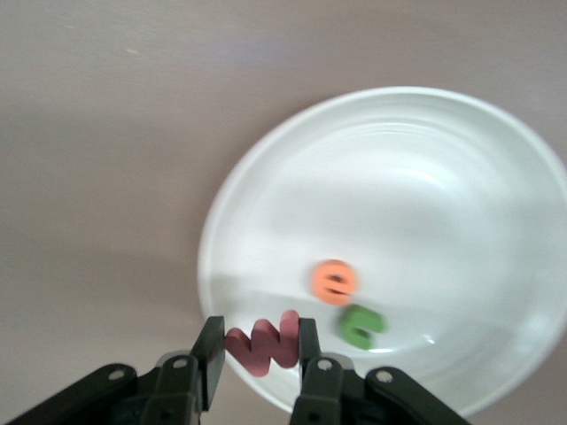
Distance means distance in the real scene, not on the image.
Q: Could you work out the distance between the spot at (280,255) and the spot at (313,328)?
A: The spot at (280,255) and the spot at (313,328) are 6.1 cm apart.
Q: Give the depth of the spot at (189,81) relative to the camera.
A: In camera coordinates, the spot at (189,81) has a depth of 18.0 cm.
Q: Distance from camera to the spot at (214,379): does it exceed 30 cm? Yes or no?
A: no
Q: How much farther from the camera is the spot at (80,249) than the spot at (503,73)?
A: How much farther the spot at (80,249) is than the spot at (503,73) from the camera: 3.1 cm.
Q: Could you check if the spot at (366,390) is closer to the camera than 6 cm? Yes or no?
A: no
